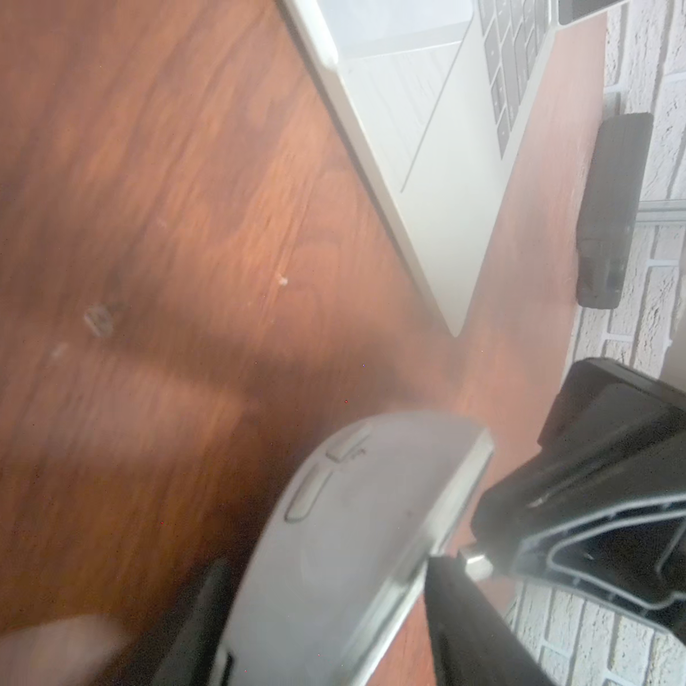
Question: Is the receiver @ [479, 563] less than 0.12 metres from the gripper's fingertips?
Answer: Yep.

